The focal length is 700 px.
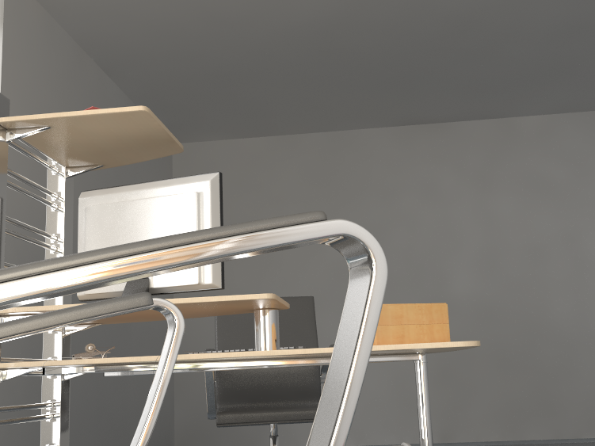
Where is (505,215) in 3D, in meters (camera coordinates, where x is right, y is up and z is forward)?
(1.93, 0.07, 6.47)

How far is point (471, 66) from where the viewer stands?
18.1ft

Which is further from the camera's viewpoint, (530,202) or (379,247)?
(530,202)

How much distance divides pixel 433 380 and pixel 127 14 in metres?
3.96

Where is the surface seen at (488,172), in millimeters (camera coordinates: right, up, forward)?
(1790, 474, 6576)

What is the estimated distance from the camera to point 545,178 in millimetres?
6495

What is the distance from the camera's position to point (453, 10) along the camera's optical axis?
468 centimetres

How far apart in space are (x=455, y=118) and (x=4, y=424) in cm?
533

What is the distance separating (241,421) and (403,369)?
12.6 feet

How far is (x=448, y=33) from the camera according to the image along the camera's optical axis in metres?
4.98

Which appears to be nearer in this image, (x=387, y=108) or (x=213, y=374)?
(x=213, y=374)

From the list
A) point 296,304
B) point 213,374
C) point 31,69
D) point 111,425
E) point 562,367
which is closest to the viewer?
point 213,374

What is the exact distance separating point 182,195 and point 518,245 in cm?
482

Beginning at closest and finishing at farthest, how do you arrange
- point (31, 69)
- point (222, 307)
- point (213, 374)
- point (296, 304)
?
point (222, 307) → point (213, 374) → point (296, 304) → point (31, 69)

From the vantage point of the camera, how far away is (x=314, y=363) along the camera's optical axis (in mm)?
2155

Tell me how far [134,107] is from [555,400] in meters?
5.18

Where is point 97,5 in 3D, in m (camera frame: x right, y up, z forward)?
(-1.25, 1.36, 4.46)

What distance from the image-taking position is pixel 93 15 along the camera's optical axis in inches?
180

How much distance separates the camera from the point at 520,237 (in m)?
6.41

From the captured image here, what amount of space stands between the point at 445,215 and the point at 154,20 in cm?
323

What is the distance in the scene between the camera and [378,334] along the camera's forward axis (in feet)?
6.39

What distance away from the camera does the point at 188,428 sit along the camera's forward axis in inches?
253

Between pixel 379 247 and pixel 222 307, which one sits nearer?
pixel 379 247
